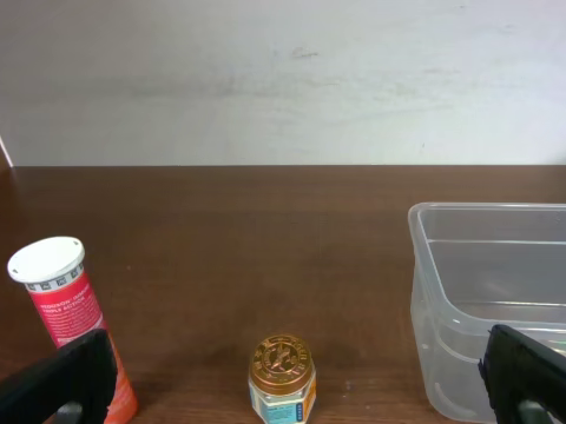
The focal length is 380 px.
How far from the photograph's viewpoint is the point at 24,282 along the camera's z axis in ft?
0.645

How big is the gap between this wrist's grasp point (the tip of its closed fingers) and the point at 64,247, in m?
0.170

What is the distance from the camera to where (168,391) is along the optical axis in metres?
0.287

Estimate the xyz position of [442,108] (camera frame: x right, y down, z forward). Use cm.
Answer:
(24.6, -15.9, 57.5)

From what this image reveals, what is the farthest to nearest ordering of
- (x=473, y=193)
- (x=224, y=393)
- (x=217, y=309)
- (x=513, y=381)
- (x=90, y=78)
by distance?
(x=90, y=78), (x=473, y=193), (x=217, y=309), (x=224, y=393), (x=513, y=381)

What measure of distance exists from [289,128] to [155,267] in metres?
0.319

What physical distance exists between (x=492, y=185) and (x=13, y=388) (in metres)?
0.599

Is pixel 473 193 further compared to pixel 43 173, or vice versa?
pixel 43 173

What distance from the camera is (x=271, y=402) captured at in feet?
0.769

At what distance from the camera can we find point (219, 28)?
0.563m

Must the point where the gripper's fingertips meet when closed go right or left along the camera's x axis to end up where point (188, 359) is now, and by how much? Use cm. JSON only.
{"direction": "left", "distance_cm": 8.0}

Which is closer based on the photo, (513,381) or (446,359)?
(513,381)

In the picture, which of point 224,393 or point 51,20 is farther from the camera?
point 51,20

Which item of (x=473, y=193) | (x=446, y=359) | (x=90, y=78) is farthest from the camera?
(x=90, y=78)

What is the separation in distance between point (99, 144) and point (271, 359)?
0.580 metres

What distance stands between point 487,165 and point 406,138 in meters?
0.142

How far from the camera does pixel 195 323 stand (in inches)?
13.58

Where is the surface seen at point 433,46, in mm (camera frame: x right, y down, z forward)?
(215, -237, 535)

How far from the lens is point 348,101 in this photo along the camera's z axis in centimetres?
59.0

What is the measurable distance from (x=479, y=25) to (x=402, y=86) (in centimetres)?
12.8

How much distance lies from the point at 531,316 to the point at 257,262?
0.266m

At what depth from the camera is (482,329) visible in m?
0.190

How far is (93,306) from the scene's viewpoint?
0.222 meters

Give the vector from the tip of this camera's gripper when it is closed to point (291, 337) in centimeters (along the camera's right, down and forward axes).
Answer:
(0.2, 5.1, 16.2)

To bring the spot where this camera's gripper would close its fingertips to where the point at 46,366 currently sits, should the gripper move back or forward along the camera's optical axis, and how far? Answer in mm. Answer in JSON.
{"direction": "back", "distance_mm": 20}

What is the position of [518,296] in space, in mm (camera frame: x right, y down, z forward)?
(206, 74, 323)

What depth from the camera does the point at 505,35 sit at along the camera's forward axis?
51.4 centimetres
